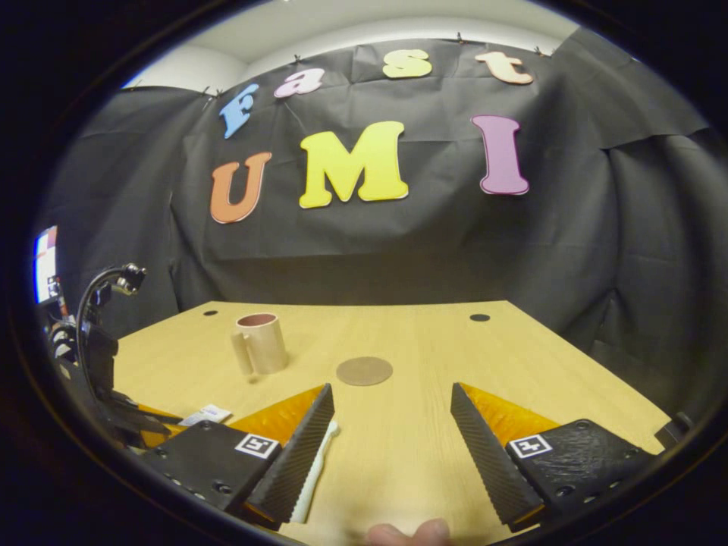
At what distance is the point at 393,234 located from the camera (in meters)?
0.67

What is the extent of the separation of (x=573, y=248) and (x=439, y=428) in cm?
67.9

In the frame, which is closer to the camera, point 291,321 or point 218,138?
point 291,321

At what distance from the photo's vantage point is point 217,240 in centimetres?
87.6

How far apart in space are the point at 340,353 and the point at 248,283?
0.58 metres

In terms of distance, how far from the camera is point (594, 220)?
0.47 meters

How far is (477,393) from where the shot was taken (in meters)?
0.11

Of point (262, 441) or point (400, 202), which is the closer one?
point (262, 441)

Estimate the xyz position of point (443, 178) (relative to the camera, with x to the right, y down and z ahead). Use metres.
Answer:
(0.214, -0.304, 0.608)

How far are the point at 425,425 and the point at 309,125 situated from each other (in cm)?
100.6

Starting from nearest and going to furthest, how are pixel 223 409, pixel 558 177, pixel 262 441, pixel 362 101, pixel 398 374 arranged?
pixel 262 441, pixel 223 409, pixel 398 374, pixel 558 177, pixel 362 101

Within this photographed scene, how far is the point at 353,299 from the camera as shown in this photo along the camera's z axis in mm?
737

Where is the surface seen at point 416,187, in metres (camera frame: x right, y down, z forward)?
(0.144, -0.278, 0.641)

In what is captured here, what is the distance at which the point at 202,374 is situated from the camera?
1.050ft

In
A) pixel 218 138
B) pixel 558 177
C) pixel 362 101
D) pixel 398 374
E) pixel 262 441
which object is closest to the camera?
pixel 262 441

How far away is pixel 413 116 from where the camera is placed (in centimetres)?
62.7

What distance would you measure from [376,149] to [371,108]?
0.719 ft

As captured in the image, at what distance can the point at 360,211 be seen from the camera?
69.7cm

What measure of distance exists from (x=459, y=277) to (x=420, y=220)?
21.5cm

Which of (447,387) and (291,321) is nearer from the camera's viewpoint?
(447,387)

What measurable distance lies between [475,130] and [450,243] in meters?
0.42

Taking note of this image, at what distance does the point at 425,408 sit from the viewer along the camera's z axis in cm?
23.7

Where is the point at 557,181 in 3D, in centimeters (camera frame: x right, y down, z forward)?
(56.2, -32.2, 50.1)
